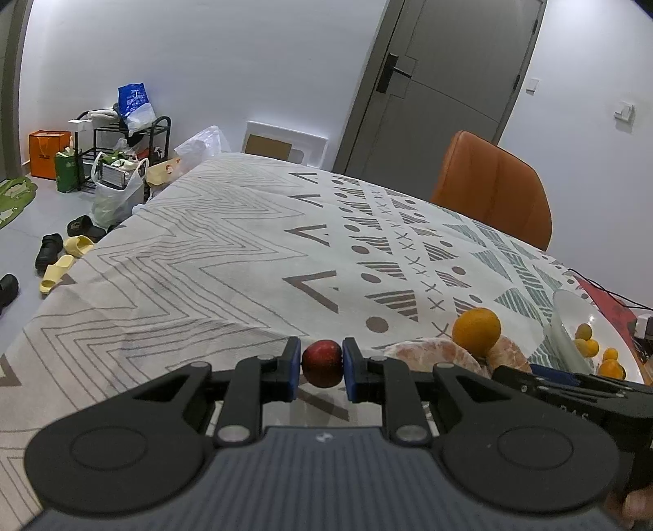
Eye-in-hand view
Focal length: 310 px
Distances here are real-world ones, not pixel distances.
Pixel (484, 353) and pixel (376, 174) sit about 1.62 m from each other.
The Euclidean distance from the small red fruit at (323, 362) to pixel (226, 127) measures 1.74 m.
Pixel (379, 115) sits 1.50 m from the camera.
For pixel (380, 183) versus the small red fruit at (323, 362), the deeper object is pixel (380, 183).
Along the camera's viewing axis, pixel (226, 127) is 1.53 m out.
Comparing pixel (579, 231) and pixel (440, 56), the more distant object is pixel (440, 56).
